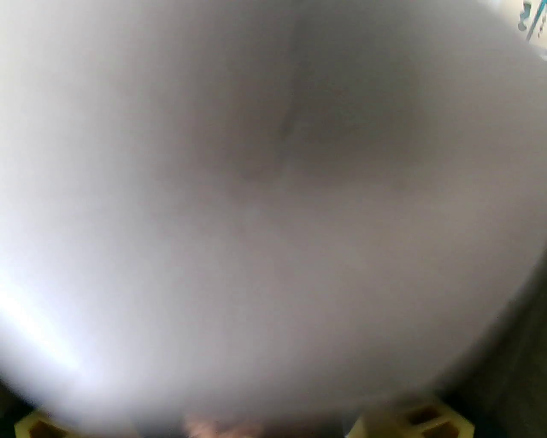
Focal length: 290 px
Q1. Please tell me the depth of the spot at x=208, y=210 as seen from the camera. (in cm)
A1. 5.5cm

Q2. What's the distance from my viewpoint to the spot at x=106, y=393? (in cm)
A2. 6.6cm

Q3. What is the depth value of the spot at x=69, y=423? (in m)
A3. 0.046m

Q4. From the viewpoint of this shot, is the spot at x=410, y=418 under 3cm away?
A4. no

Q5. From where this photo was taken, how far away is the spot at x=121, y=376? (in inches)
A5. 2.5in

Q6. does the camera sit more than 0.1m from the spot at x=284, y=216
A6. no

